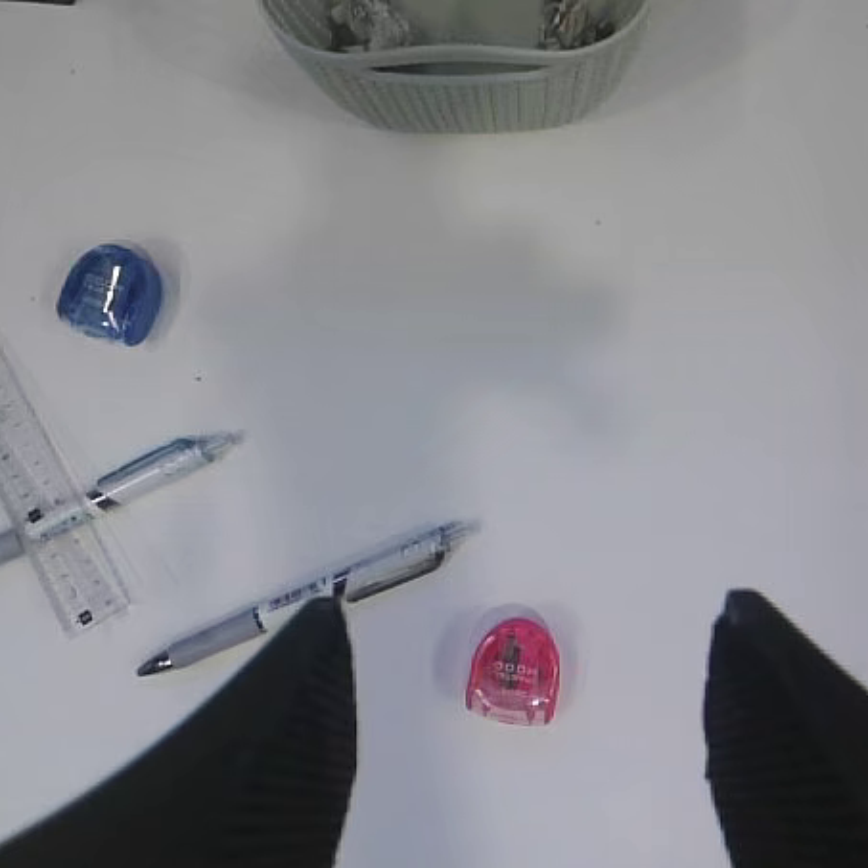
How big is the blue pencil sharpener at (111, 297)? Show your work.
Real size ≈ 4.2 cm
Endpoints: (92, 337), (136, 249)
Size in the image = √((136 - 92)² + (337 - 249)²) = 98 px
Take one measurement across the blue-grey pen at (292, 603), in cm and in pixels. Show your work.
Real size ≈ 14.2 cm
Endpoints: (145, 662), (468, 535)
Size in the image = √((468 - 145)² + (662 - 535)²) = 347 px
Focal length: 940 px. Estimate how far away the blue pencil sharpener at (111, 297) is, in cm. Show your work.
Distance = focal length · real size / size in the image = 940 · 4.2 / 98 = 40.3 cm
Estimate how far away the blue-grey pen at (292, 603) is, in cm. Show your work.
Distance = focal length · real size / size in the image = 940 · 14.2 / 347 = 38.5 cm
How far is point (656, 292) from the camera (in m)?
0.41
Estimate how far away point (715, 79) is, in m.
0.43
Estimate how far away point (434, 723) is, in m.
0.39
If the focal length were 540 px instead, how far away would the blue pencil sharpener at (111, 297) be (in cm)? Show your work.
Distance = focal length · real size / size in the image = 540 · 4.2 / 98 = 23.1 cm
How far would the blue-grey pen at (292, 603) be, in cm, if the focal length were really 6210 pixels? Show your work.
Distance = focal length · real size / size in the image = 6210 · 14.2 / 347 = 254.1 cm
